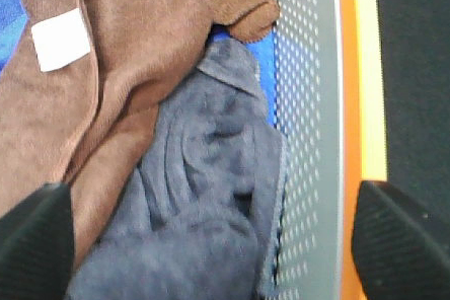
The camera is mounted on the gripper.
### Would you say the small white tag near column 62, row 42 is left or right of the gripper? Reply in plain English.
Left, no doubt.

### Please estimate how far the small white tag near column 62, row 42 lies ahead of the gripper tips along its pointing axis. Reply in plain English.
Approximately 6.8 inches.

